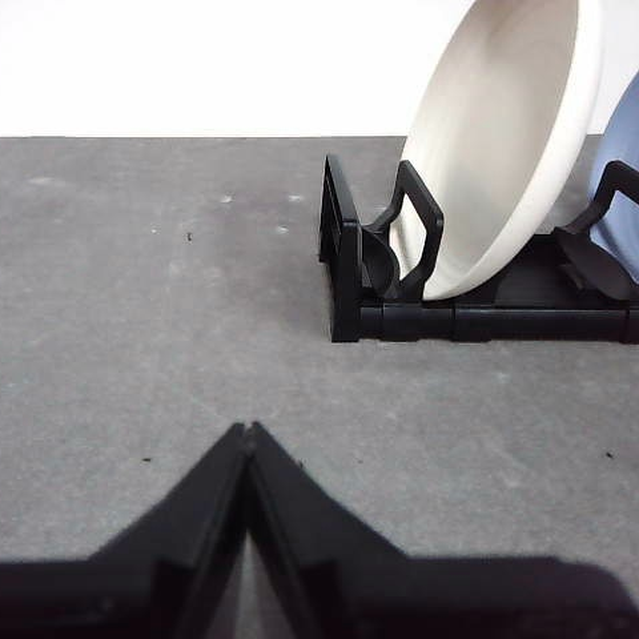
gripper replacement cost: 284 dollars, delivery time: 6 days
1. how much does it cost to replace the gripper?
replacing the gripper costs 284 dollars.
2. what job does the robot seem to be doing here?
it seems to be loading or unloading dishes from a rack.
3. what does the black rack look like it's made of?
it looks like it's made of black plastic.
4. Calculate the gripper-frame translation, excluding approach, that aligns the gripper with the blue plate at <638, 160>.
right by 10.5 in, up by 1.1 in
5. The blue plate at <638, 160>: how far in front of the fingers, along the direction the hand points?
about 12.6 in
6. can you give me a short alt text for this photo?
a black gripper points toward a black dish rack holding a white dish and a blue dish on a grey surface.
